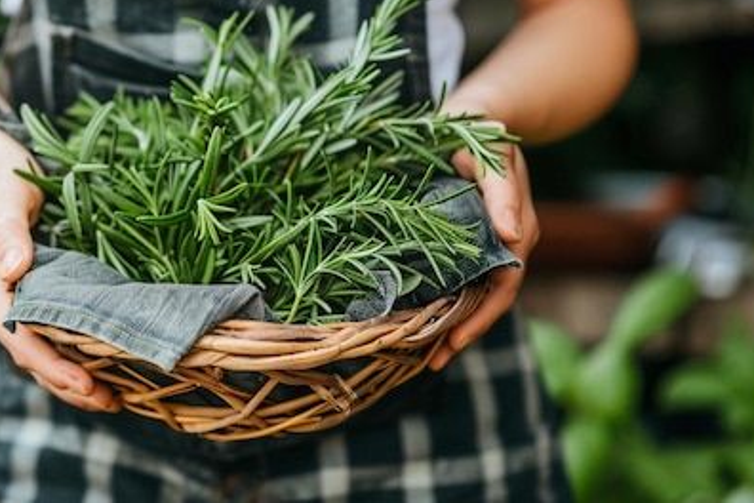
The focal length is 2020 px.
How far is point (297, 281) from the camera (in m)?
1.282
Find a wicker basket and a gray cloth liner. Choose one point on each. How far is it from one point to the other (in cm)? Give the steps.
Wicker basket: pixel (275, 368), depth ≈ 119.4 cm
Gray cloth liner: pixel (206, 307), depth ≈ 120.7 cm
Offset in the image plane ≈ 5.4 cm
Depth offset = 120.7 - 119.4 = 1.3 cm
Straight-line distance = √(offset in the image plane² + depth offset²) = √(5.4² + 1.3²) = 5.6 cm
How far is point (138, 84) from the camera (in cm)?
146.8
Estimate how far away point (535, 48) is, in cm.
152.4
